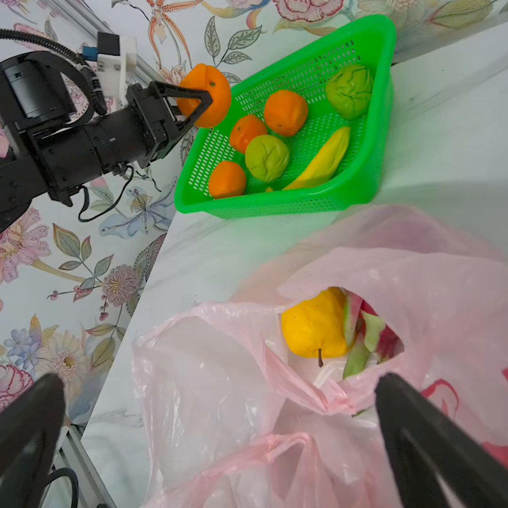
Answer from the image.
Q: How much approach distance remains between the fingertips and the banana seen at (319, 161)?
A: 0.370 m
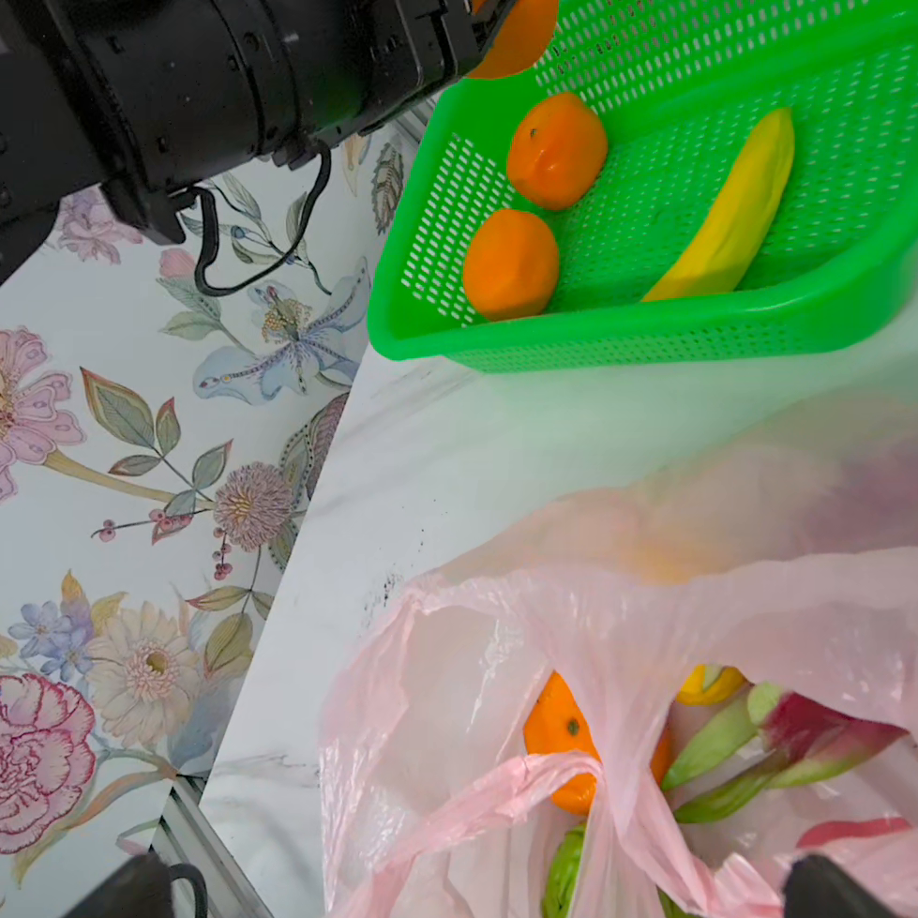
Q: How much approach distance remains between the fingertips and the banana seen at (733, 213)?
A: 0.326 m
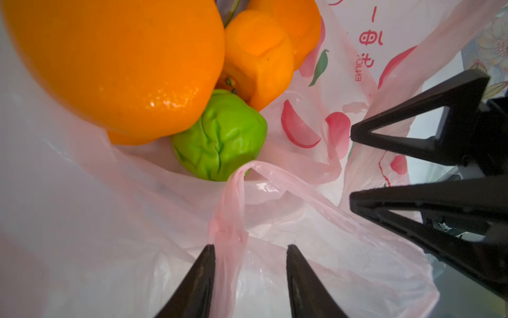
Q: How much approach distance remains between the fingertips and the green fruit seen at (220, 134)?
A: 0.045 m
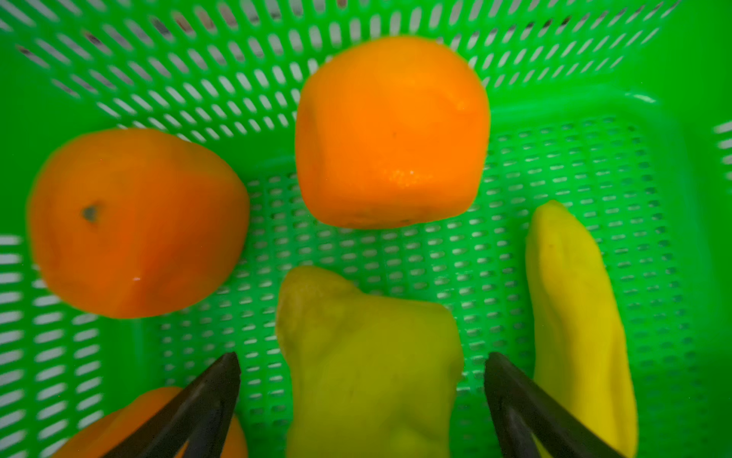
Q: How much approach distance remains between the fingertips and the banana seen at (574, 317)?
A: 0.015 m
